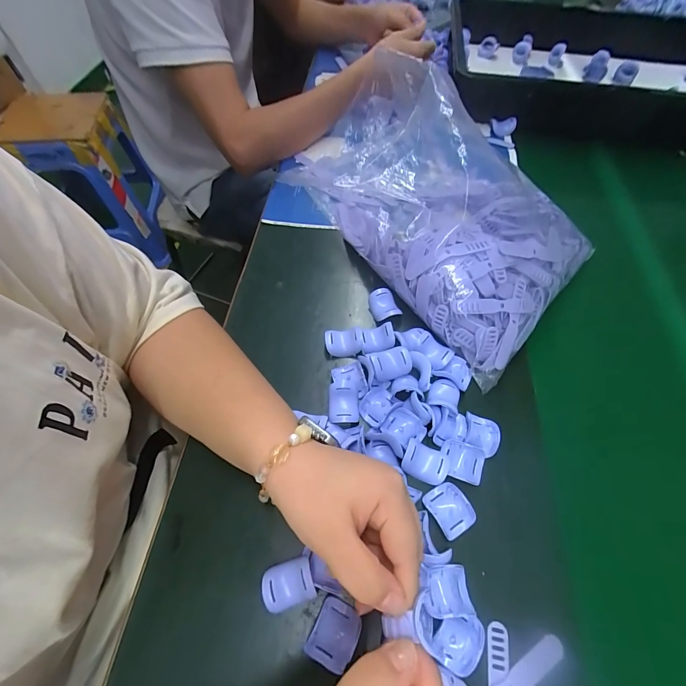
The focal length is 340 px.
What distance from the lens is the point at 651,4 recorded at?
0.95 meters

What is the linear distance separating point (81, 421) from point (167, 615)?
0.17 meters

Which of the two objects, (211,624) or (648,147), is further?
(648,147)

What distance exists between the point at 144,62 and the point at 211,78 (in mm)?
88

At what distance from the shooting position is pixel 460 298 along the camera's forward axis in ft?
1.10

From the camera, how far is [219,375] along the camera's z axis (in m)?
0.28

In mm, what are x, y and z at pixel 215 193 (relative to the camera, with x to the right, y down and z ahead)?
(-273, -320, 729)

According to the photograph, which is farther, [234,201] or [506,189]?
[234,201]

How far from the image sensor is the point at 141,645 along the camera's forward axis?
0.819 feet

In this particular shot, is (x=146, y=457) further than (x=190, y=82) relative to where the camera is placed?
No

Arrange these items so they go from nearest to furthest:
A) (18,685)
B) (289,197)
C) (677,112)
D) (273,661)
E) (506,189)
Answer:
(18,685)
(273,661)
(506,189)
(289,197)
(677,112)

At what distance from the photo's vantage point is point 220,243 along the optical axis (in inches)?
34.23

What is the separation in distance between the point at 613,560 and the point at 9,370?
69.7 cm

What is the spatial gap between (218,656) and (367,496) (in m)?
0.18

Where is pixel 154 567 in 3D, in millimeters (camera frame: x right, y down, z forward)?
(-150, 179, 272)

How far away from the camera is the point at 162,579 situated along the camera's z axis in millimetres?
269

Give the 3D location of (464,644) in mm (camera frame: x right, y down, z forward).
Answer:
(85, 211, 239)

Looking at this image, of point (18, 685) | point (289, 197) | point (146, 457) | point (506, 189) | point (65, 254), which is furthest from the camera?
point (289, 197)

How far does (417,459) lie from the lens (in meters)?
0.30

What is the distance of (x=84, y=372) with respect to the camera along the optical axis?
231mm

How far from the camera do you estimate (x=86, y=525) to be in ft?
0.69

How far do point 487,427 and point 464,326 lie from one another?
0.10 metres

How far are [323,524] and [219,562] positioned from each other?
0.465 feet
